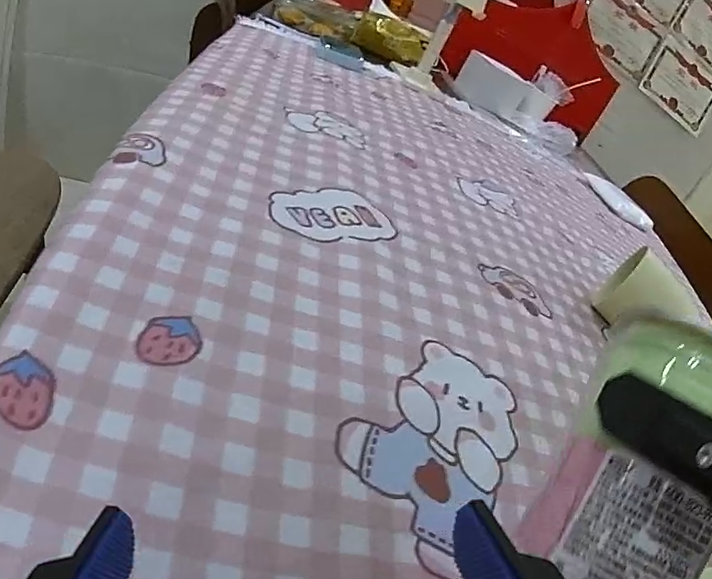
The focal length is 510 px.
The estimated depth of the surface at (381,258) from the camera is 32.3cm.
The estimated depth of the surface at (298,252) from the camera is 29.2cm.
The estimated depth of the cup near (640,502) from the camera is 11.3cm.
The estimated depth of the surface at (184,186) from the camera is 29.1cm.
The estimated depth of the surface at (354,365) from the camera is 24.4cm.
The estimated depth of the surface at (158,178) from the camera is 28.5cm.
